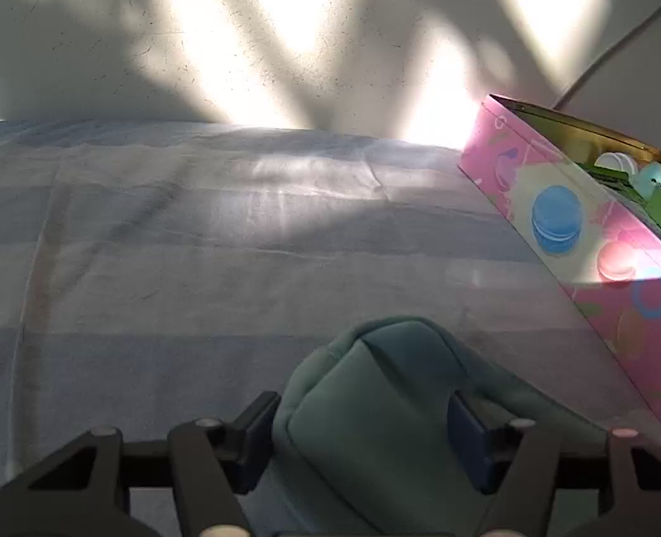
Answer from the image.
Operator: How far from the camera would you say pixel column 143, row 284 is?
Options: 0.21 m | 0.10 m
Robot: 0.21 m
Operator: Please determine how far apart pixel column 207, row 123 and the tin at column 629, row 291 are.
Options: 0.33 m | 0.21 m
Robot: 0.33 m
Operator: pixel column 350, row 241 further from lens than pixel column 303, row 458
Options: Yes | No
Robot: Yes
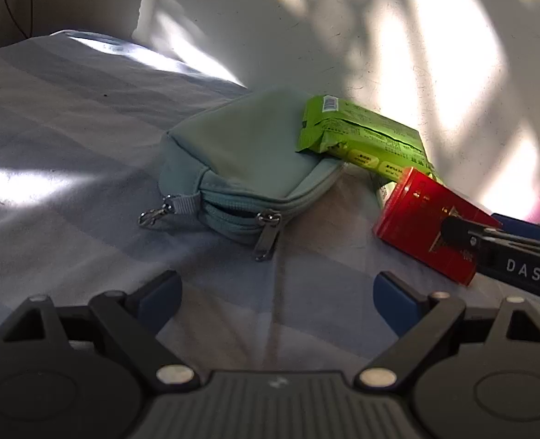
Operator: How far from the camera would you say the blue-grey checked cloth at column 31, row 138 is?
Options: 0.20 m | 0.43 m | 0.92 m | 0.09 m
Robot: 0.20 m
Operator: Please determine how far apart pixel column 520, row 65 and pixel column 282, row 286 are.
Options: 0.39 m | 0.20 m | 0.74 m | 1.42 m
Robot: 0.39 m
Operator: pixel column 520, row 65 further from lens than pixel column 346, row 227
Options: Yes | No
Robot: Yes
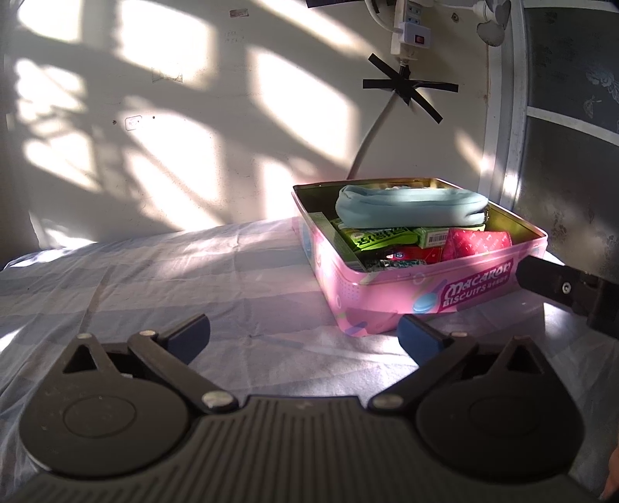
Operator: How far from the camera would you say the red packet at column 478, row 244 is?
Options: 0.33 m | 0.21 m | 0.13 m
Robot: 0.33 m
Operator: Please determine how far apart pixel column 321, row 41 and the light blue pouch at column 410, row 207 are.
Options: 0.18 m | 0.34 m
Robot: 0.34 m
Operator: pixel column 424, row 299 further from lens than the light blue pouch at column 410, row 207
Options: No | Yes
Robot: No
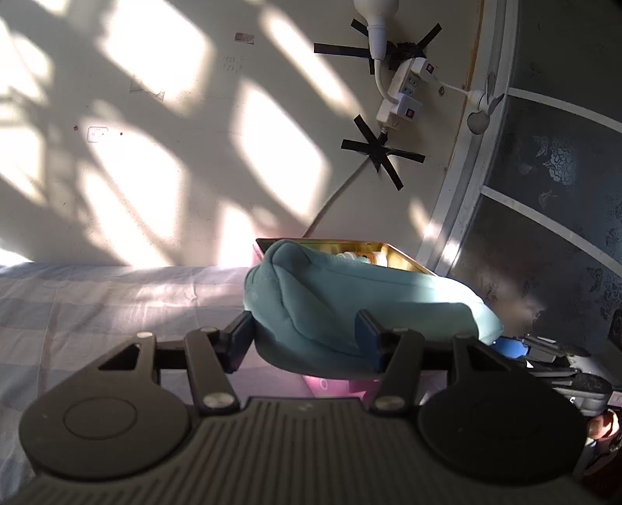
Operator: How far from the camera would you say pixel column 84, row 187 is?
Options: 2.37 m | 0.35 m | 0.66 m | 1.25 m
Robot: 0.35 m
Operator: Please determine how far apart the bed at column 97, row 303 and pixel column 328, row 98 are.
Options: 0.70 m | 0.49 m
Robot: 0.49 m
Operator: pixel column 189, row 18 further from lens than pixel column 376, row 103
Options: Yes | No
Robot: No
